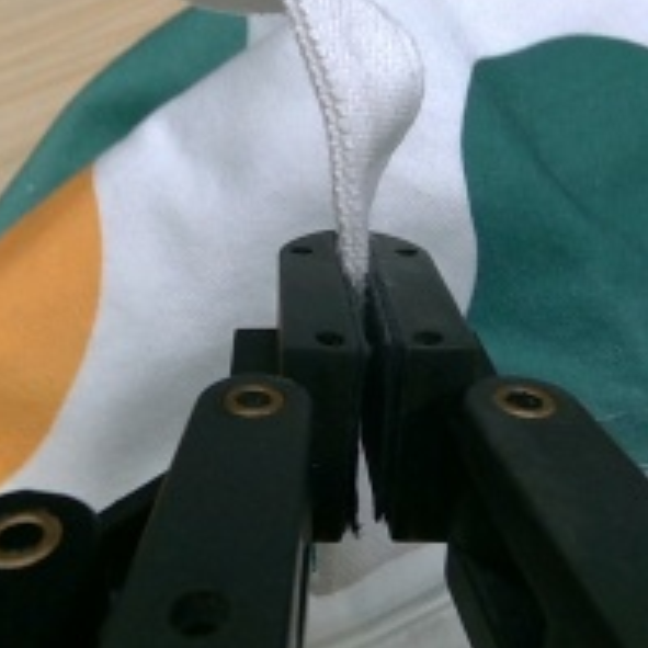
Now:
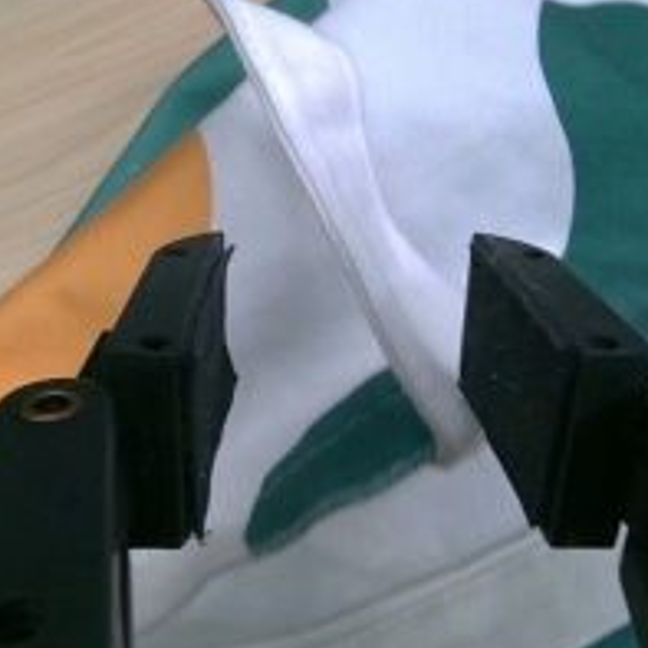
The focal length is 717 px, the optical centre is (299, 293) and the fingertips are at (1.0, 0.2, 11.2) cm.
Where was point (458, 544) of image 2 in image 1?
[367, 605]
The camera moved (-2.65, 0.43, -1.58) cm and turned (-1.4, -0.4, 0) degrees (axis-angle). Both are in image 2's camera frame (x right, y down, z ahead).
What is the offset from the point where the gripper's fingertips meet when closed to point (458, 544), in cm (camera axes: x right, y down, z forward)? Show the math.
Same point in image 1: (367, 605)
Lens distortion: small
With the camera's turn undone = (367, 605) rotated by (1.4, 0.4, 0) degrees = (371, 585)
Parallax in x = 371 − 458 = -87 px
Pixels from centre = 371 − 299 = 72 px
Depth = (focal length × move right − pixels from centre × move ahead) ÷ parallax = (717 × (-2.65) − 72 × (-1.58)) ÷ (-87) = (-1900.05 − (-113.76)) ÷ (-87) = -1786.29 ÷ (-87) = 20.5 cm
Right of the camera = (x − centre x) × depth ÷ focal length = (458 − 299) × 20.5 ÷ 717 = 4.5 cm
Down from the camera = (y − centre y) × depth ÷ focal length = (544 − 293) × 20.5 ÷ 717 = 7.2 cm
Offset = (right, down, depth) − fingertips = (4.5, 7.2, 20.5) − (1.0, 0.2, 11.2) = (3.5, 7.0, 9.3) cm
Would closing now pinch that exact spot? no
